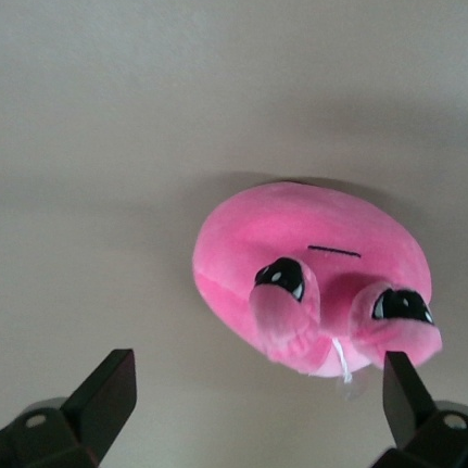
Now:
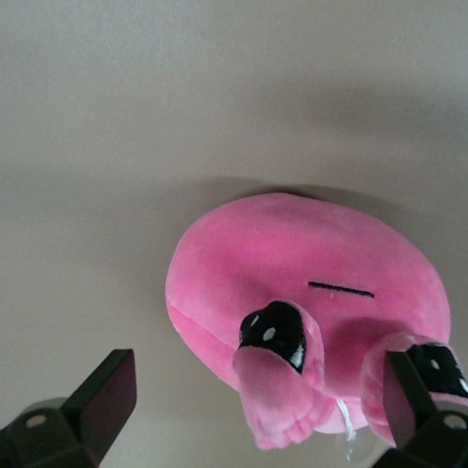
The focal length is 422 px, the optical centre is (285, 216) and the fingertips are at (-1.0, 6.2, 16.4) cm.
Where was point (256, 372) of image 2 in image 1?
[266, 300]
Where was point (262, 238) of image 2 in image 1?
[271, 214]
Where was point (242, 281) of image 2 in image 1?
[256, 247]
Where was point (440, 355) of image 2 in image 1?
[410, 296]
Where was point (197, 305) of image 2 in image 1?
[219, 269]
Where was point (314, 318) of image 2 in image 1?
[312, 270]
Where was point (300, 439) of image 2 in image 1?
[301, 356]
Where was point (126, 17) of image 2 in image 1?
[157, 42]
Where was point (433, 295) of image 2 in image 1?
[412, 260]
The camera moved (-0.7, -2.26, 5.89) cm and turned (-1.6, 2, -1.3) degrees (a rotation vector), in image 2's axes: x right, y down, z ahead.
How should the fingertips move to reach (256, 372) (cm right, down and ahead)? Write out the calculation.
In image 1: (266, 300)
Lens distortion: small
Without the rotation = (266, 300) rotated by (1.6, -2, 1.3) degrees = (250, 287)
Parallax in y = 287 − 372 = -85 px
Pixels from centre = 287 − 216 = 71 px
Depth = (focal length × move down − pixels from centre × move ahead) ÷ parallax = (422 × (-2.26) − 71 × 5.89) ÷ (-85) = (-953.72 − 418.19) ÷ (-85) = -1371.91 ÷ (-85) = 16.1 cm
Right of the camera = (x − centre x) × depth ÷ focal length = (256 − 285) × 16.1 ÷ 422 = -1.1 cm
Down from the camera = (y − centre y) × depth ÷ focal length = (372 − 216) × 16.1 ÷ 422 = 6.0 cm
From the fingertips = (right, down, depth) − fingertips = (-1.1, 6.0, 16.1) − (-1.0, 6.2, 16.4) = (-0.1, -0.2, -0.3) cm
Would the fingertips close on that exact spot? yes
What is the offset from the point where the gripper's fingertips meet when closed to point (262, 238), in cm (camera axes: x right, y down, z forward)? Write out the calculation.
In image 1: (271, 214)
Lens distortion: small
Without the rotation = (271, 214) rotated by (1.6, -2, 1.3) degrees = (256, 202)
Parallax in y = 202 − 238 = -36 px
Pixels from centre = 202 − 216 = -14 px
Depth = (focal length × move down − pixels from centre × move ahead) ÷ parallax = (422 × (-2.26) − (-14) × 5.89) ÷ (-36) = (-953.72 − (-82.46)) ÷ (-36) = -871.26 ÷ (-36) = 24.2 cm
Right of the camera = (x − centre x) × depth ÷ focal length = (262 − 285) × 24.2 ÷ 422 = -1.3 cm
Down from the camera = (y − centre y) × depth ÷ focal length = (238 − 216) × 24.2 ÷ 422 = 1.3 cm
From the fingertips = (right, down, depth) − fingertips = (-1.3, 1.3, 24.2) − (-1.0, 6.2, 16.4) = (-0.3, -4.9, 7.8) cm
Would the fingertips close on that exact spot? no
